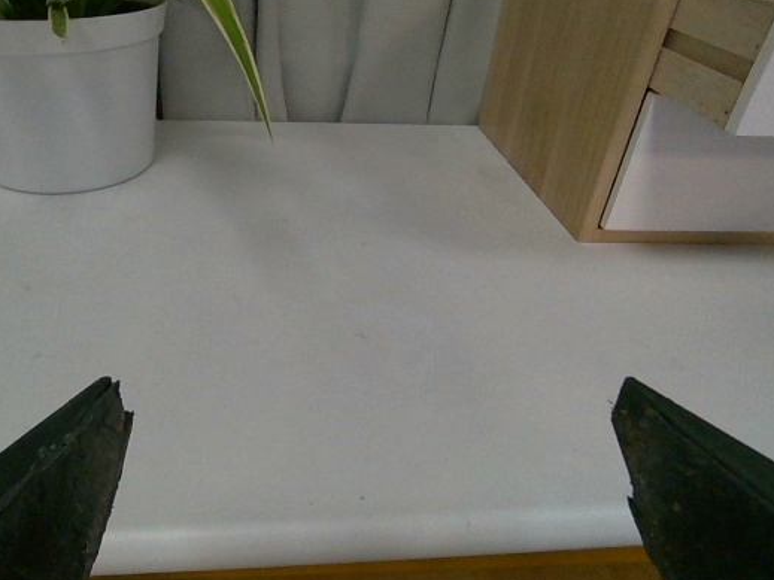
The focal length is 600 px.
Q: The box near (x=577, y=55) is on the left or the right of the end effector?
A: right
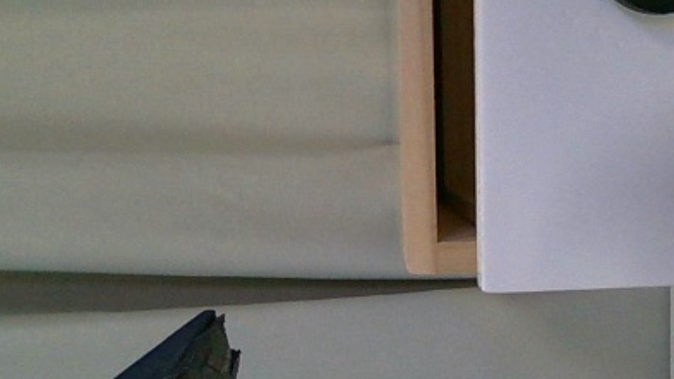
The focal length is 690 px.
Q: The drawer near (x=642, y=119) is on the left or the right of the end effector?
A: right
